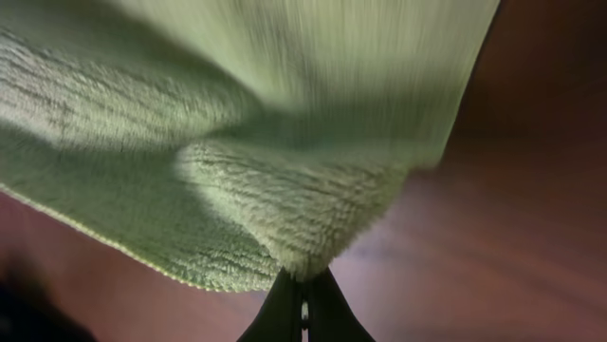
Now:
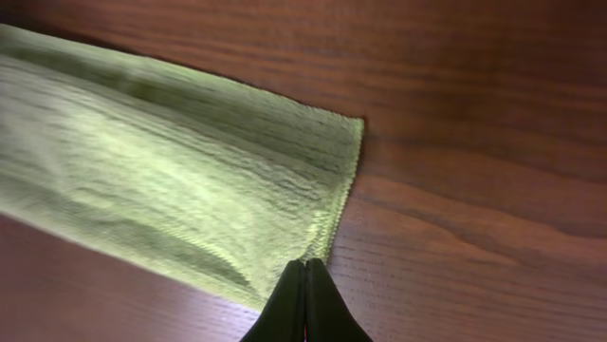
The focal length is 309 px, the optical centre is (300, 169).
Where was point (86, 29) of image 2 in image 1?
out of view
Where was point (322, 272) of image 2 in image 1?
on the gripper
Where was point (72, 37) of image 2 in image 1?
out of view
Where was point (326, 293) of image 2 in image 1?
on the gripper
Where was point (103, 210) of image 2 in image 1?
out of view
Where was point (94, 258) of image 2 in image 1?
out of view
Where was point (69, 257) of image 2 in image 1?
out of view
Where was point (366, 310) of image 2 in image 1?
out of view
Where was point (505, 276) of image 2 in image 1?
out of view
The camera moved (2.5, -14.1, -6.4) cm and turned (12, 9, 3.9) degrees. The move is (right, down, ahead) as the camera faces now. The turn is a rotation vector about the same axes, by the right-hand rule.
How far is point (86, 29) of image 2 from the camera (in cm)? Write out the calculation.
In image 1: out of view, so can't triangulate
Depth by eye ~ 18.7 cm
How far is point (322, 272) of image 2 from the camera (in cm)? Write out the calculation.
In image 1: it moves with the camera, so can't triangulate
Depth by eye ~ 8.2 cm
